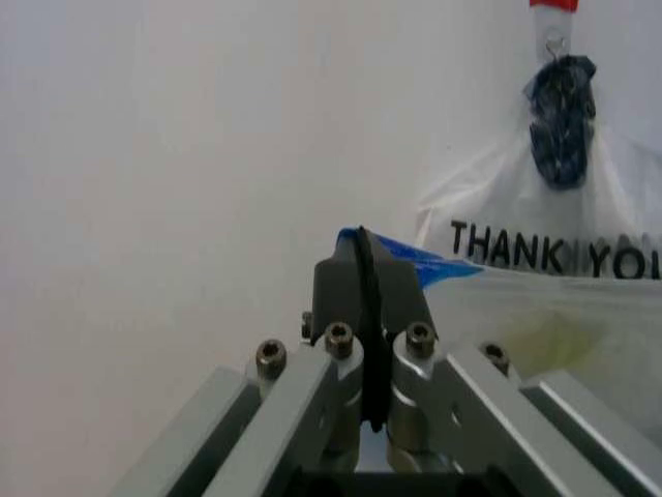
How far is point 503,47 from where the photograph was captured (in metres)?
0.41

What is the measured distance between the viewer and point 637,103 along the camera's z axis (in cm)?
41.1

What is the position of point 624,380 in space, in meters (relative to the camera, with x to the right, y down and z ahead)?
(0.319, 0.105, 0.368)

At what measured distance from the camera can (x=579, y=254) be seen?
386 millimetres

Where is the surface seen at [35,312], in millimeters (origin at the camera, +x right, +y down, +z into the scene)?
(-404, 62, 458)

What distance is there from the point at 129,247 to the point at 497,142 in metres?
0.48

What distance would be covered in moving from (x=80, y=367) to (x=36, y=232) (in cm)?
14.8

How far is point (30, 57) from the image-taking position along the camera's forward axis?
438 mm

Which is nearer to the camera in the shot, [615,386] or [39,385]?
[615,386]

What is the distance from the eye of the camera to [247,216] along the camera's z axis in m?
0.44

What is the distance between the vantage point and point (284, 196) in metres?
0.43

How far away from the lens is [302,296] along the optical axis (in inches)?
17.34

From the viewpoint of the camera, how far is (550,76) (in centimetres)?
39.5

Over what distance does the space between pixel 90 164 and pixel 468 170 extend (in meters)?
0.49

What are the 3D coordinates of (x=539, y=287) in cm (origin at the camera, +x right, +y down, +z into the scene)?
(24.3, 3.1, 39.2)

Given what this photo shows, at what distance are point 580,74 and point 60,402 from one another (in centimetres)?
73.3

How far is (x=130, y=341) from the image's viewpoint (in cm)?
45.5

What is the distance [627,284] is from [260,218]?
425 millimetres

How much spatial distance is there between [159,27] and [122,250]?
0.22 meters
